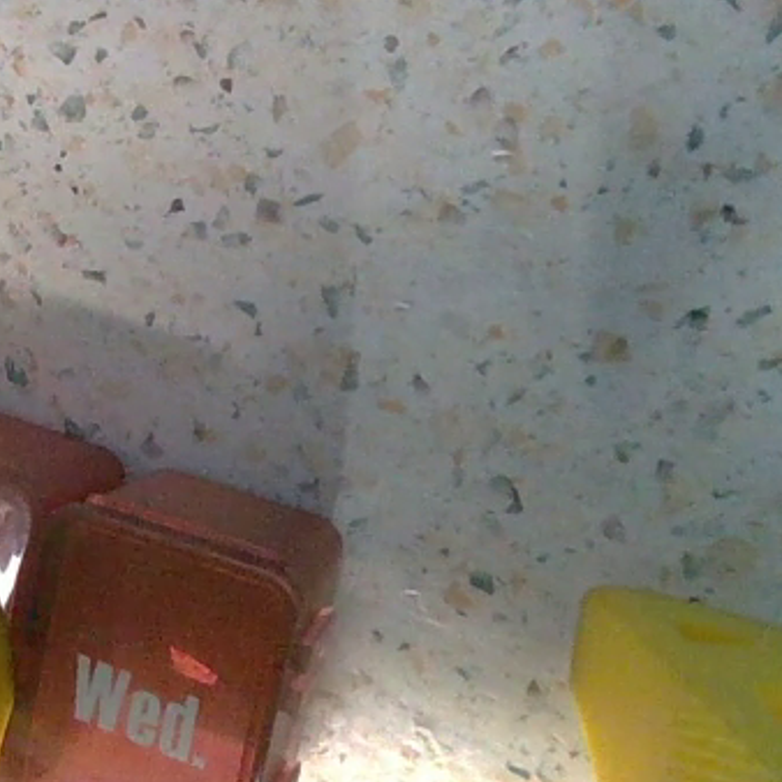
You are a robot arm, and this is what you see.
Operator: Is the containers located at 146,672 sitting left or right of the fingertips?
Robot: left
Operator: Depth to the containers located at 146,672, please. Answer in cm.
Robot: 9.0 centimeters
